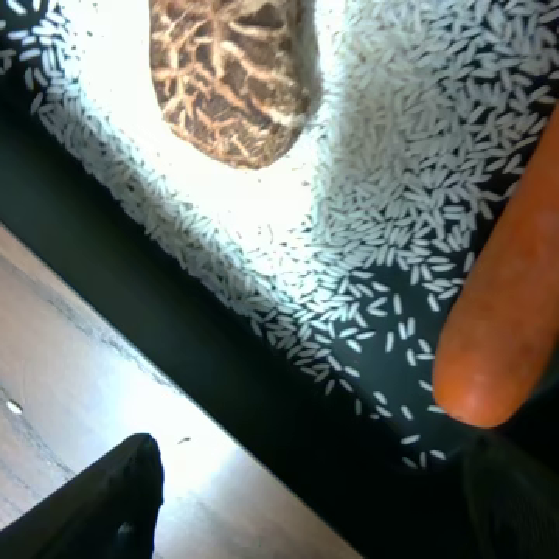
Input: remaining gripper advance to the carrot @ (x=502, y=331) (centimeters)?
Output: 4.8
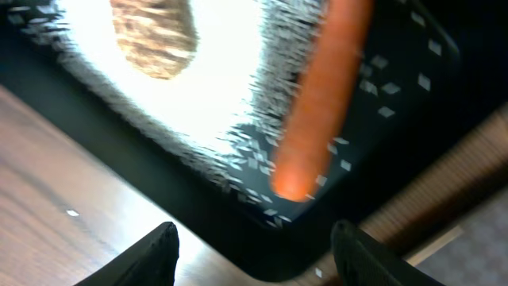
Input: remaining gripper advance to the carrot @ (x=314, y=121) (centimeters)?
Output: 5.8
